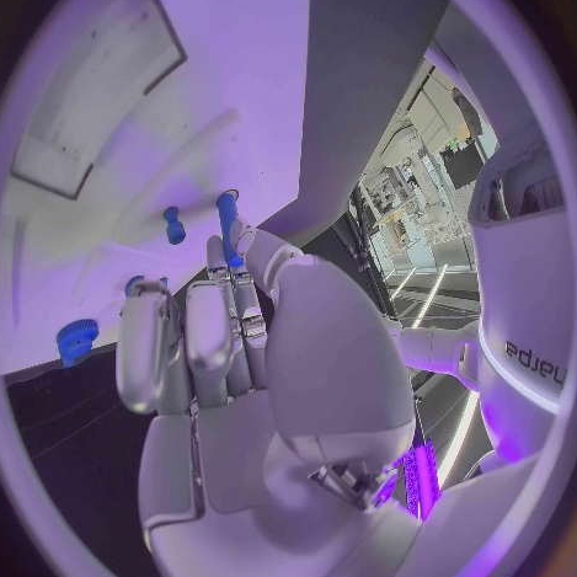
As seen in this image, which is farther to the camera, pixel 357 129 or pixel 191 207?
pixel 357 129

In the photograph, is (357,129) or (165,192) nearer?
(165,192)

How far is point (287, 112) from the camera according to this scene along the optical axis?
100mm

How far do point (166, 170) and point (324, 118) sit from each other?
0.14 meters

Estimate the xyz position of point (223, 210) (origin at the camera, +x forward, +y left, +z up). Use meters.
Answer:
(0.128, 0.055, 0.053)

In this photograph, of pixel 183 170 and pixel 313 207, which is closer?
pixel 183 170

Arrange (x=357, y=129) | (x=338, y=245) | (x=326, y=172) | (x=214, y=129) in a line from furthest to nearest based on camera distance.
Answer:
(x=338, y=245), (x=326, y=172), (x=357, y=129), (x=214, y=129)

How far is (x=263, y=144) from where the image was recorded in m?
0.12

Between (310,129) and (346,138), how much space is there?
75 mm

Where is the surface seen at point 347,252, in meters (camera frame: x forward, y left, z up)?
(0.660, -0.244, 0.118)

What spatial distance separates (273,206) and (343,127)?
123 millimetres

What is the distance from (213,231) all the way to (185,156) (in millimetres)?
96

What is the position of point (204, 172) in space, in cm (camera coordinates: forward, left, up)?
(10.0, 6.0, 6.7)

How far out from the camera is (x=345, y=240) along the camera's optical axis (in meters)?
0.65

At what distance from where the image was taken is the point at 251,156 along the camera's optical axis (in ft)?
0.39

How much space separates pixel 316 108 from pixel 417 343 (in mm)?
457

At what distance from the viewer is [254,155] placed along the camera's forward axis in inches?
4.68

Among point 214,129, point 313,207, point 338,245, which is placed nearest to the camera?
point 214,129

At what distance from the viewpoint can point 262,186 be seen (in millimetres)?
164

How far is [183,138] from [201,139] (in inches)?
0.44

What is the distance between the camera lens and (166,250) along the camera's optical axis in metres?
0.14

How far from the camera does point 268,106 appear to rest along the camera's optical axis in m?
0.09

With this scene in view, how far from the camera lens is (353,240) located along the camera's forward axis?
26.59 inches
